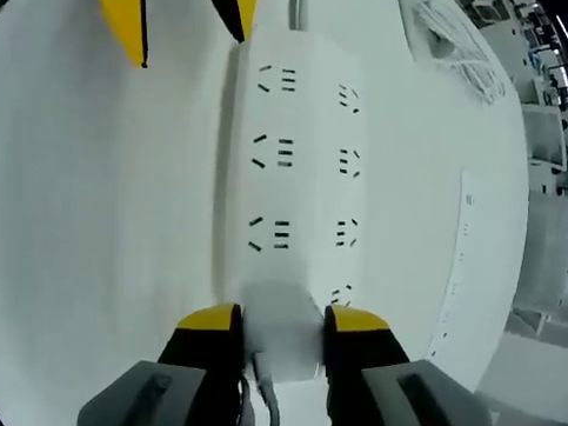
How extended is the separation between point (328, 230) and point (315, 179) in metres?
0.033

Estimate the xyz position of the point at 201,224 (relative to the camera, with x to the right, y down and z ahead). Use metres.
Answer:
(-0.052, 0.007, 0.152)

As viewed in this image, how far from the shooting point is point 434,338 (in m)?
0.278

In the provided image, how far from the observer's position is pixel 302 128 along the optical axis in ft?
0.473

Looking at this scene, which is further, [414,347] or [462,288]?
[462,288]

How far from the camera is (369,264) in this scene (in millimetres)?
208

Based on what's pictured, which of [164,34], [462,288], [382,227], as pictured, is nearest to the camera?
[164,34]

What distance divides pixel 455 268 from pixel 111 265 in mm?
381

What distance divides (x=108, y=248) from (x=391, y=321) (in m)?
0.263

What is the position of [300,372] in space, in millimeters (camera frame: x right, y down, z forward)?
(7, 70, 92)

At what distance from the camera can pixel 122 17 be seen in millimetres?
65

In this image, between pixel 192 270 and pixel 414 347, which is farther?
pixel 414 347

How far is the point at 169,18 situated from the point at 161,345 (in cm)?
23.9

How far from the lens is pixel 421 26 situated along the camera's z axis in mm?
232

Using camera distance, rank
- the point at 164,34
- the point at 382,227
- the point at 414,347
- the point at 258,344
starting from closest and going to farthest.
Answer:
1. the point at 258,344
2. the point at 164,34
3. the point at 382,227
4. the point at 414,347

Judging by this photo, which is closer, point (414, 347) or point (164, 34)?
point (164, 34)

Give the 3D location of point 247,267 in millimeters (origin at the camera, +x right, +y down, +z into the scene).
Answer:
(-21, 32, 141)

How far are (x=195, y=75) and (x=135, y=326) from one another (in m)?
0.177

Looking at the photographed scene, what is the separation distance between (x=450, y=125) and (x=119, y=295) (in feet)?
1.274

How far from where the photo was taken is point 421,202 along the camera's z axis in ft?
0.763

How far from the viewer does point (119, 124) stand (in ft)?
0.410

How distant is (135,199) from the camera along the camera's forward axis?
0.441 ft

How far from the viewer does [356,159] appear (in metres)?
0.167
